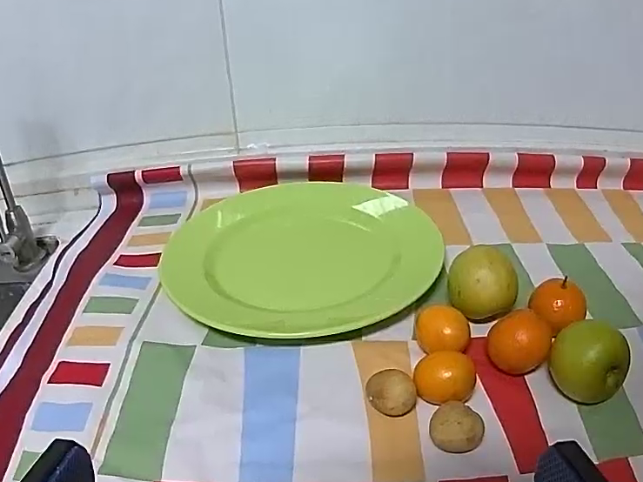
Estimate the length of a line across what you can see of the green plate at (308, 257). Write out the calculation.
Actual size ≈ 21.7 cm
Opposite edges: (160, 272), (443, 248)
Apparent size = √((443 − 160)² + (272 − 248)²) = 284 px
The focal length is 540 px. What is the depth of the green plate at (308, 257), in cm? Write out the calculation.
Distance = focal length × actual size ÷ apparent size = 540 × 21.7 ÷ 284 = 41.3 cm
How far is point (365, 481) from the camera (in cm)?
26.0
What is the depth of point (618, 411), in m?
0.28
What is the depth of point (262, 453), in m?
0.28
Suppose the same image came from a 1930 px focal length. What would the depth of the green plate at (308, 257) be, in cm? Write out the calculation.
Distance = focal length × actual size ÷ apparent size = 1930 × 21.7 ÷ 284 = 147.5 cm
